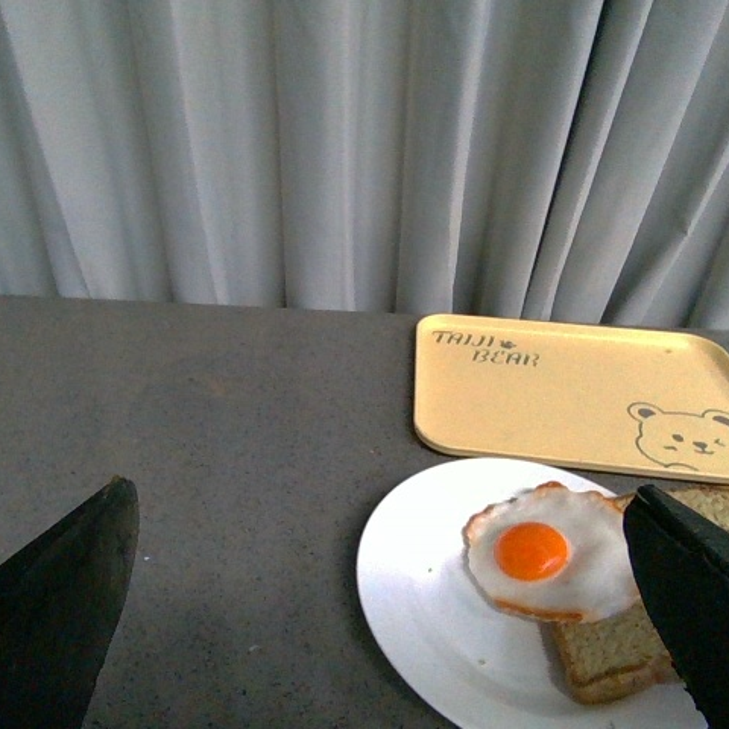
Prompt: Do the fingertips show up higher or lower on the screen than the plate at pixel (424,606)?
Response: higher

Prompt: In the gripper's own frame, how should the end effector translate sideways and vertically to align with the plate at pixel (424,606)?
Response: 5.1 centimetres to the right / 22.9 centimetres down

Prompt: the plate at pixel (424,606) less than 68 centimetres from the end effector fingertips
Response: yes

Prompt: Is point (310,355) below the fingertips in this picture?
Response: no

